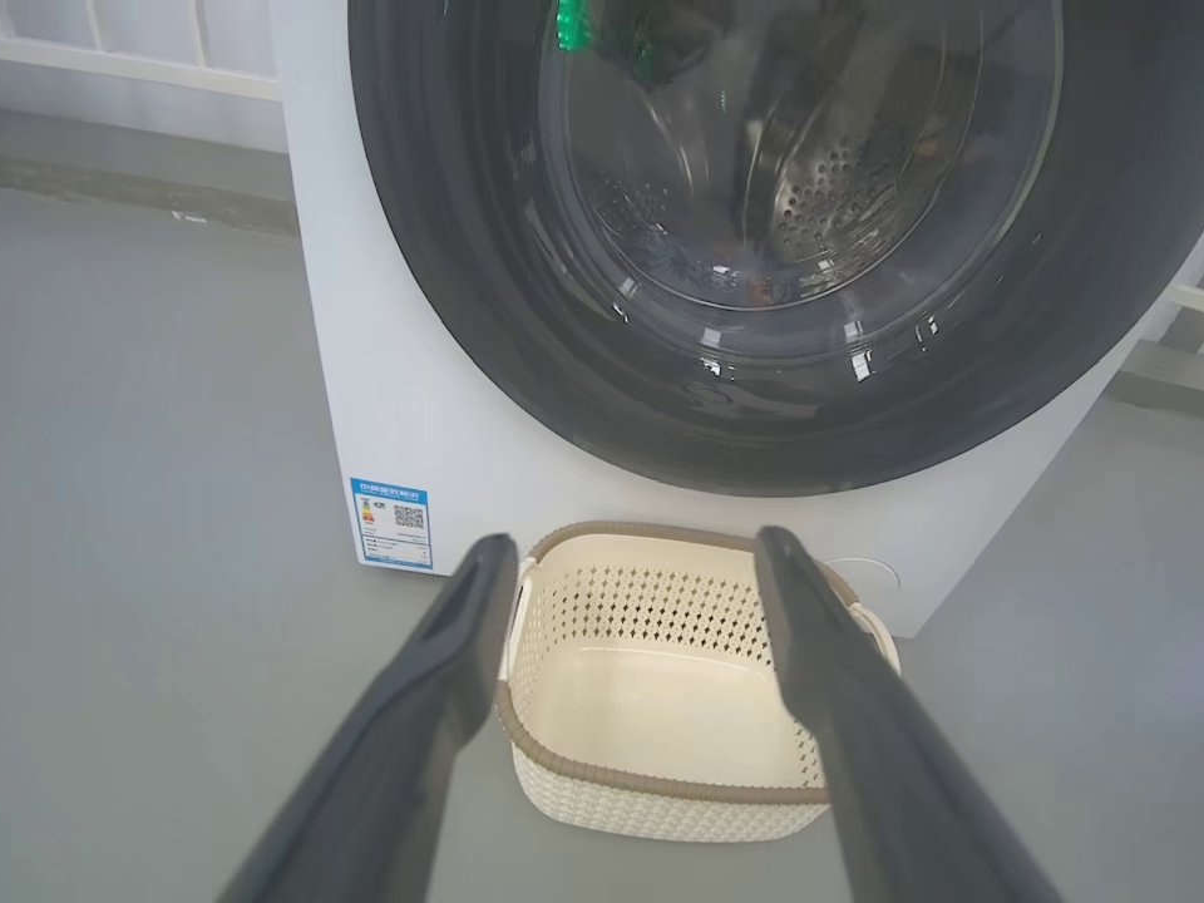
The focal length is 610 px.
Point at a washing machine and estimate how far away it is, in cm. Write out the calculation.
Pixel: (745, 248)
Edges: (315, 317), (1139, 317)
Apparent size = 1139 - 315 = 824 px
True size ~ 52.5 cm
Depth = focal length * true size / apparent size = 610 * 52.5 / 824 = 38.9 cm
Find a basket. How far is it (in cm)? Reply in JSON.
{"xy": [667, 754], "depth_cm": 50.5}
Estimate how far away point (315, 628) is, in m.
0.52
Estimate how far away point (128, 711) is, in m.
0.44
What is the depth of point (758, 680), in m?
0.57
